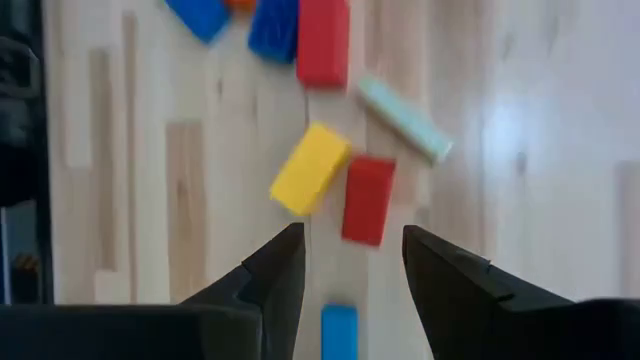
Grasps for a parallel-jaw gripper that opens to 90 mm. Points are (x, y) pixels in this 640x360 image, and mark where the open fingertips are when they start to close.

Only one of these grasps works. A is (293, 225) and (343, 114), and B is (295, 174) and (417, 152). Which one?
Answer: A

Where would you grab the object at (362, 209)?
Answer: [[303, 222], [352, 130]]

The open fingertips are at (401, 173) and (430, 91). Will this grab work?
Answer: Yes

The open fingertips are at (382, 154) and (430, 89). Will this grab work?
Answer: Yes

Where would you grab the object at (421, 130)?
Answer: [[384, 139], [421, 100]]

